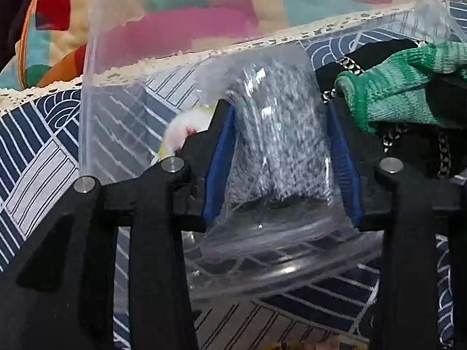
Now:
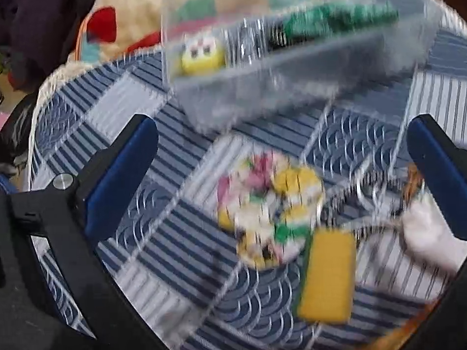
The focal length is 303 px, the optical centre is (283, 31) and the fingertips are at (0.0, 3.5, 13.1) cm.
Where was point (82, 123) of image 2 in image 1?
[1, 215]
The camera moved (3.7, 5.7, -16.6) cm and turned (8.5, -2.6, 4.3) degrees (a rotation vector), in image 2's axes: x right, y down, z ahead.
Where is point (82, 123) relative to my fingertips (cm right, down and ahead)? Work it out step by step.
Match in image 1: (1, 215)
Lens distortion: too large to triangulate
Depth ≈ 26.1 cm
Right of the camera ≈ -21.4 cm
Down from the camera ≈ 9.8 cm
Offset = (right, down, depth) − fingertips = (-21.4, 9.8, 26.1) − (0.0, 3.5, 13.1) = (-21.4, 6.3, 13.0) cm
Is that point where the fingertips would close? no
